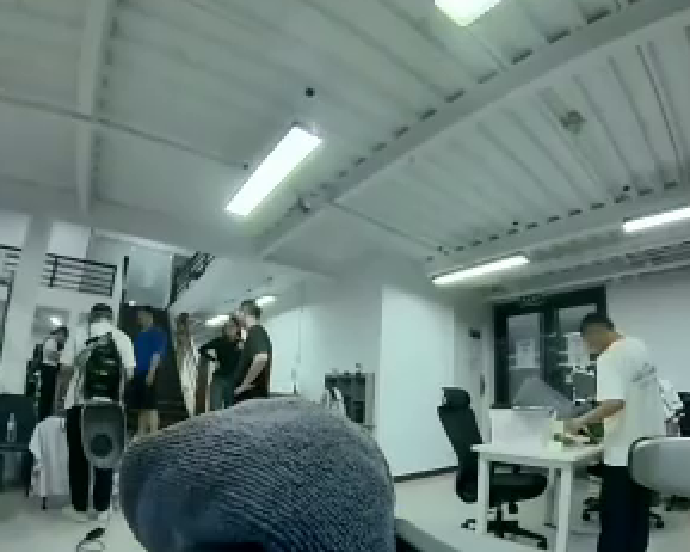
depth reading for point (354, 56)	2.09 metres
depth reading for point (294, 290)	6.01 metres
depth reading for point (213, 221)	4.13 metres
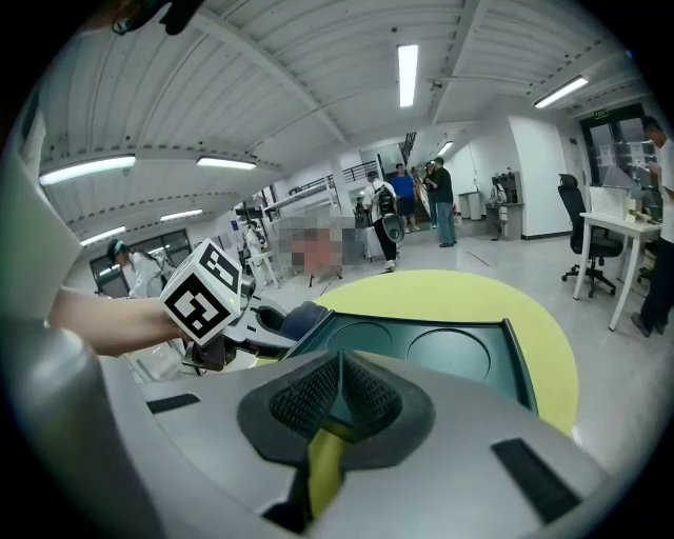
depth reading for the box at (449, 353)	0.13 metres
depth reading for point (263, 177)	3.93 metres
depth reading for point (450, 201)	2.61 metres
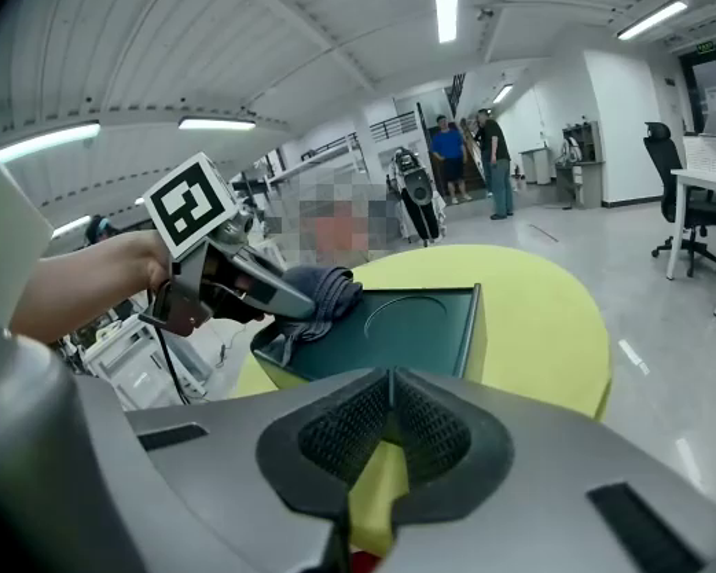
depth reading for the box at (393, 330)	0.20 metres
depth reading for the cloth at (320, 289)	0.24 metres
depth reading for point (432, 79)	2.41 metres
